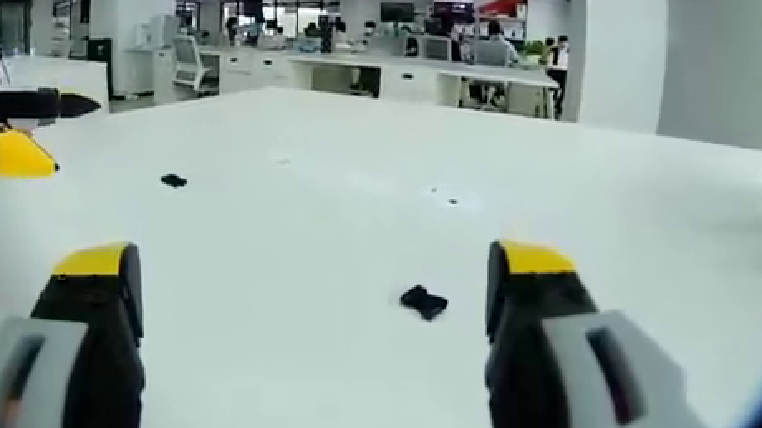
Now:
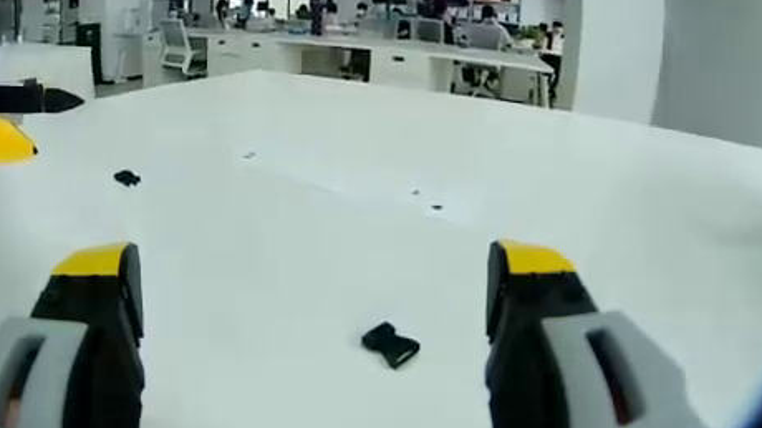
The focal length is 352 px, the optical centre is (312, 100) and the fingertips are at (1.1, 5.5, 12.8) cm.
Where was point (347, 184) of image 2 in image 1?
[371, 185]
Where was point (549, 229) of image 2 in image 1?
[554, 228]
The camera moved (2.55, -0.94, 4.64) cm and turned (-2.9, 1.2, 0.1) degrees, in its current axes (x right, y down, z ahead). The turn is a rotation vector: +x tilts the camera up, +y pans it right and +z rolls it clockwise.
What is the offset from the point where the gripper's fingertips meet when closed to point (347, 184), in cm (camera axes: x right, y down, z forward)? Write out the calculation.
In image 1: (371, 185)
Lens distortion: small
Corrected for the turn = (371, 185) rotated by (2.9, -1.2, -0.1) degrees = (363, 166)
Shift in y = 166 - 184 = -18 px
Pixels from centre = 166 - 100 = 66 px
Depth = (focal length * move down - pixels from centre * move ahead) / shift = (352 * (-0.94) - 66 * 4.64) / (-18) = (-330.88 - 306.24) / (-18) = -637.12 / (-18) = 35.4 cm
Right of the camera: about 3.5 cm
Down from the camera: about 8.7 cm
From the fingertips = (right, down, depth) - fingertips = (3.5, 8.7, 35.4) - (1.1, 5.5, 12.8) = (2.4, 3.2, 22.6) cm
Would closing now pinch that exact spot? no
